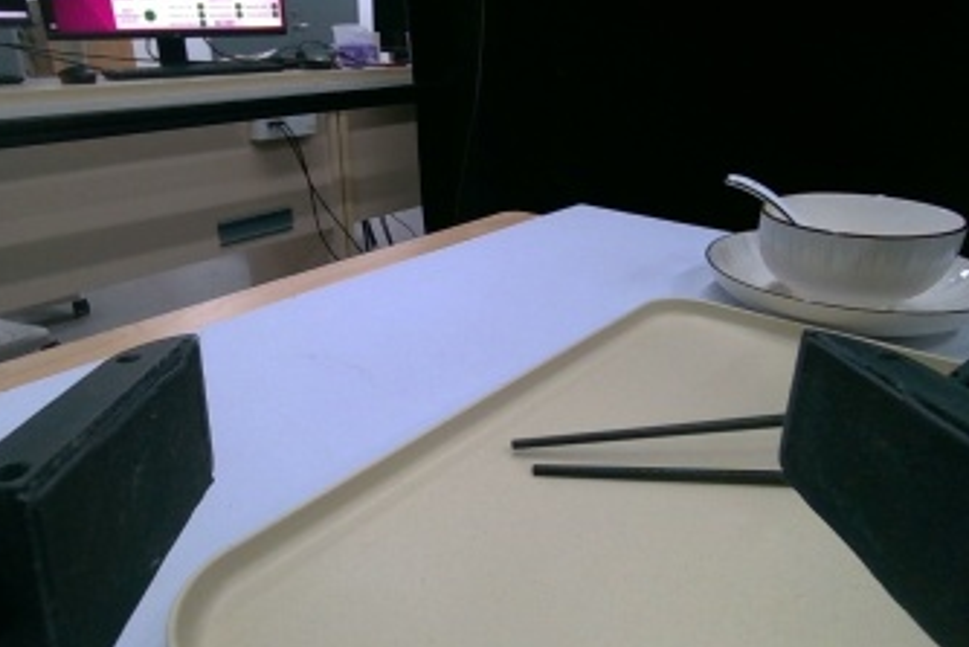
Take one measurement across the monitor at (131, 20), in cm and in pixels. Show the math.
Actual size ≈ 56.5 cm
Edge pixels: (44, 20), (285, 20)
Size in pixels = 285 - 44 = 241 px
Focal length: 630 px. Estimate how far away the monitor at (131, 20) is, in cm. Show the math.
Distance = focal length * actual size / size in pixels = 630 * 56.5 / 241 = 147.7 cm
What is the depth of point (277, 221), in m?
1.556
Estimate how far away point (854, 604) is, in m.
0.208
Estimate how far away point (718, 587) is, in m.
0.216
